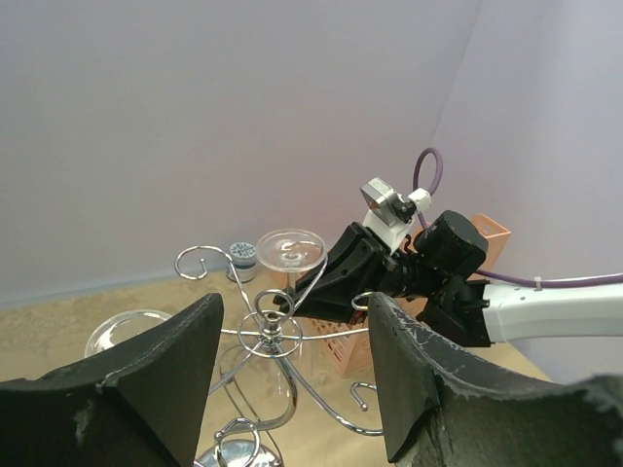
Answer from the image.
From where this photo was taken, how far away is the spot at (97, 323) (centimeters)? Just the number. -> 68.4
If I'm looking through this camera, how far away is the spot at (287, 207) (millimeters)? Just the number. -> 922
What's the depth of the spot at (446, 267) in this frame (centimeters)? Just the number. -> 42.0
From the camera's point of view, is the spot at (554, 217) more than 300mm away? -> Yes
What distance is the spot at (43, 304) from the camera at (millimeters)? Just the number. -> 696
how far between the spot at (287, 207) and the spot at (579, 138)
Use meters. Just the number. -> 0.633
